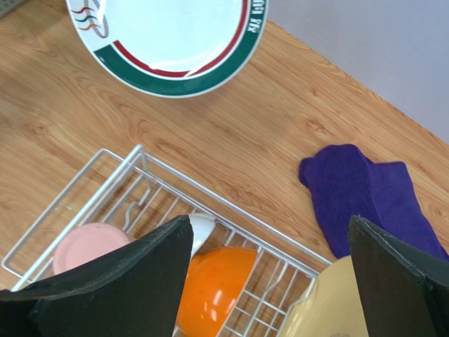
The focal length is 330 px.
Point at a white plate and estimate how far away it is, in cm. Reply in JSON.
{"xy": [174, 45], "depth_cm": 35.7}
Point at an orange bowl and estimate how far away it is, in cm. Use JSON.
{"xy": [220, 268], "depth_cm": 32.2}
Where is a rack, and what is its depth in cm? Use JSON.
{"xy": [138, 192], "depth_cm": 46.9}
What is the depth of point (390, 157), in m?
0.615
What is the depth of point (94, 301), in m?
0.069
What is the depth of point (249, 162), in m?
0.533
